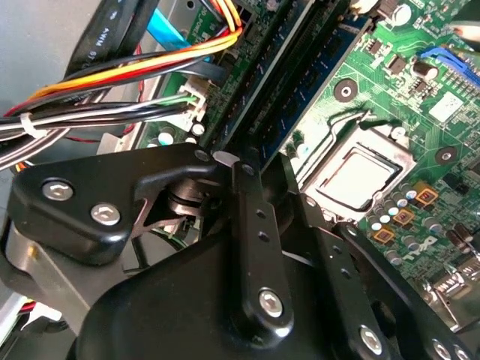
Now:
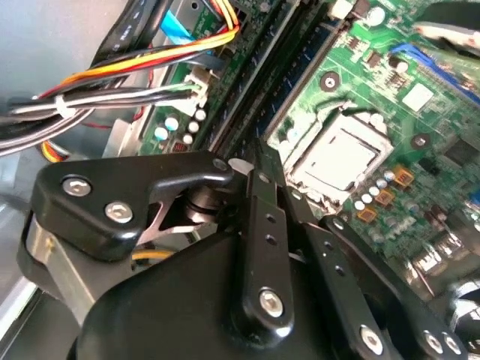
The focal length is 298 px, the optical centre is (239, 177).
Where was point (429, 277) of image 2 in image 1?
[450, 301]
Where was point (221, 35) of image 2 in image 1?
[221, 39]
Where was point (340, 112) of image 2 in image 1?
[357, 124]
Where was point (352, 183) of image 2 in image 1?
[369, 202]
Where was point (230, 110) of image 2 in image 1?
[233, 125]
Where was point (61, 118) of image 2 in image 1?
[32, 138]
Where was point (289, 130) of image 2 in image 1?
[299, 145]
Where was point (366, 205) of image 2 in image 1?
[383, 224]
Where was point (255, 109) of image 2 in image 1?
[260, 121]
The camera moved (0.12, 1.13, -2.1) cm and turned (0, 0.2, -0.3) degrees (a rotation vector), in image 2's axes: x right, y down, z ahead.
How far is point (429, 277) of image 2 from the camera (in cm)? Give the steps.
In image 1: (450, 301)
Lens distortion: small
Without the rotation = (450, 301) rotated by (0, -0.2, 0.3) degrees = (448, 302)
Parallax in y = 302 − 277 = 25 px
Pixels from centre = 302 − 177 = 125 px
Depth = (focal length × move down − pixels from centre × move ahead) / parallax = (298 × 1.13 − 125 × (-2.1)) / 25 = (336.74 − (-262.5)) / 25 = 599.24 / 25 = 24.0 cm
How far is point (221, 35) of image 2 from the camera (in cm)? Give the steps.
In image 1: (221, 39)
Lens distortion: small
Without the rotation = (221, 39) rotated by (0, -0.2, 0.3) degrees = (221, 39)
Parallax in y = 39 − 35 = 4 px, too small to triangulate
Estimated depth ≈ 12.7 cm
